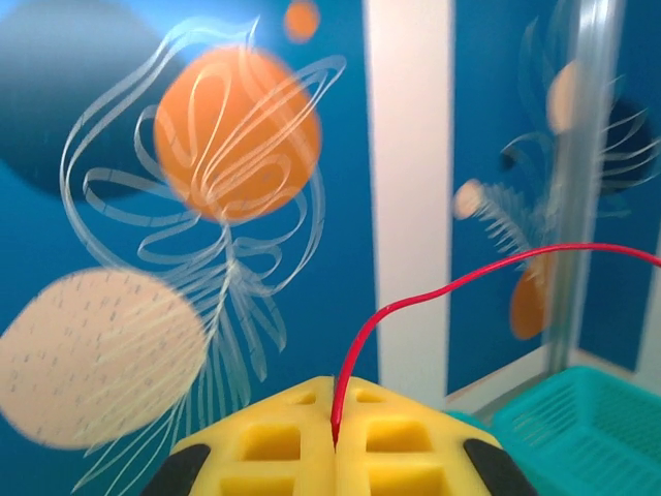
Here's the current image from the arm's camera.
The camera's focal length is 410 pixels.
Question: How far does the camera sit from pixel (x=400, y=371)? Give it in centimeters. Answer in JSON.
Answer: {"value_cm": 56.6}

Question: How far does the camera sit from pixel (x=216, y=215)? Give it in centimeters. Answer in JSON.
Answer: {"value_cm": 38.9}

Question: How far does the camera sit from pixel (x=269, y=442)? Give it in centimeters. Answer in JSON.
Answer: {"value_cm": 7.3}

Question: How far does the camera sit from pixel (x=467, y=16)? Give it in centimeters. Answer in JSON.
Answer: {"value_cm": 48.9}

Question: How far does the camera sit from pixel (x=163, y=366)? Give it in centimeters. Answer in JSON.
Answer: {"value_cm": 39.6}

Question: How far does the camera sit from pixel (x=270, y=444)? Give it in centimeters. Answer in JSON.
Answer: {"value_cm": 7.3}

